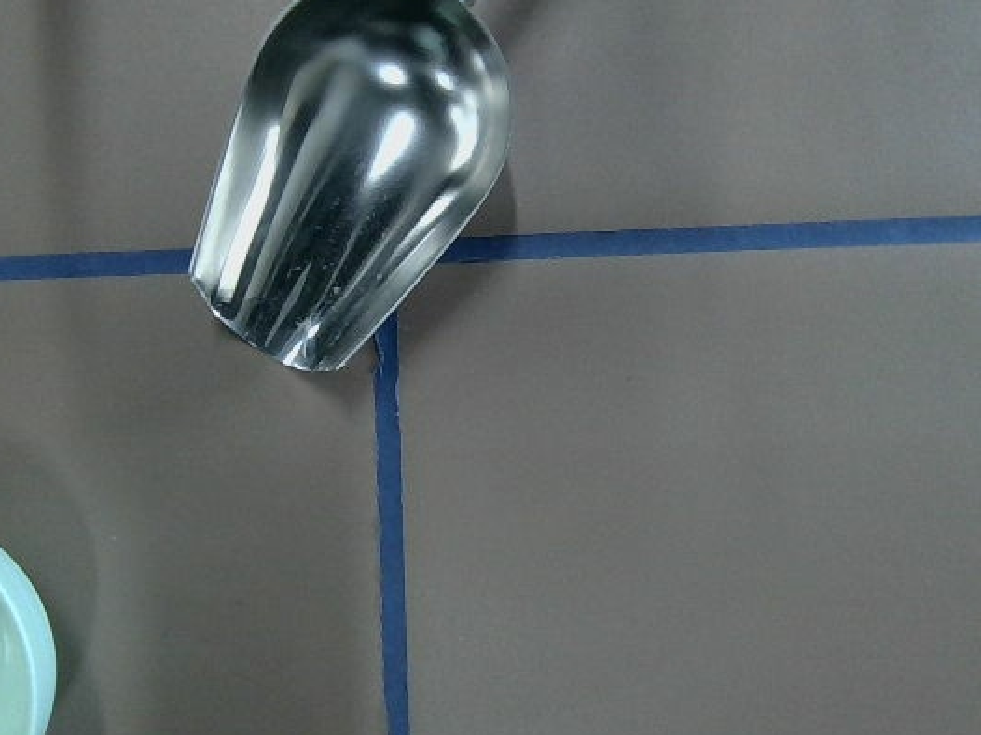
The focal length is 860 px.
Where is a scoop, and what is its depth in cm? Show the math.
Position in the image: (373, 125)
Endpoints: (243, 94), (496, 178)
Span in pixels = sqrt((496 - 243)^2 + (178 - 94)^2) = 267 px
Actual span ≈ 9.7 cm
Distance from the camera = focal length * actual span / span in pixels = 860 * 9.7 / 267 = 31.2 cm
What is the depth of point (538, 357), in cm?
34.3
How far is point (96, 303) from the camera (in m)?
0.352
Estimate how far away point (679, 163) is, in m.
0.341
